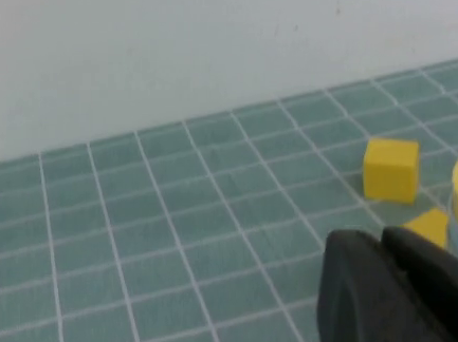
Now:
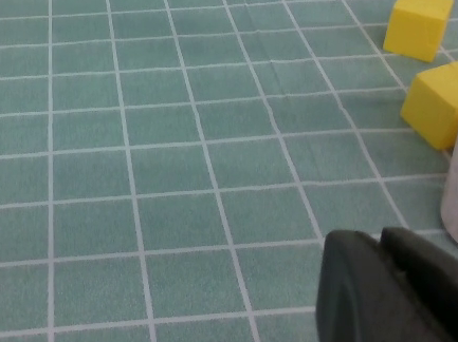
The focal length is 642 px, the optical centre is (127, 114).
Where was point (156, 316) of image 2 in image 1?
out of view
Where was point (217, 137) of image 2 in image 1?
[224, 318]
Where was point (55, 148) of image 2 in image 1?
out of view
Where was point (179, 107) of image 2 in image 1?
[182, 290]
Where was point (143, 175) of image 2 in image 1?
out of view
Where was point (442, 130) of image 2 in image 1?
hidden
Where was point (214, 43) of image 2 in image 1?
[205, 216]
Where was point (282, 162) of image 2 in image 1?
[291, 335]
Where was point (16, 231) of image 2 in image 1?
out of view
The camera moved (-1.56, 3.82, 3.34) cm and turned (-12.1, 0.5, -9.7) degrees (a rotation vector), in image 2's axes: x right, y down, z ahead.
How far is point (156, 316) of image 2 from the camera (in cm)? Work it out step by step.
In image 1: out of view, so can't triangulate
Estimated depth ≈ 33.0 cm
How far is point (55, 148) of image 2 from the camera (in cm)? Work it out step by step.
In image 1: out of view, so can't triangulate
Estimated depth ≈ 43.2 cm
